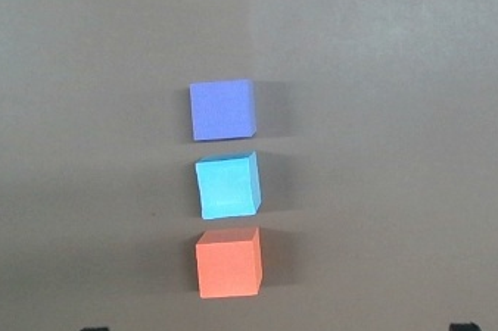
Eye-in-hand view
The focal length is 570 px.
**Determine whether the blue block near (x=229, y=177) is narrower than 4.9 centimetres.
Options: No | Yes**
No

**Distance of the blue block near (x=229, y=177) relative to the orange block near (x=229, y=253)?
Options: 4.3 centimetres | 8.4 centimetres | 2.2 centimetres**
8.4 centimetres

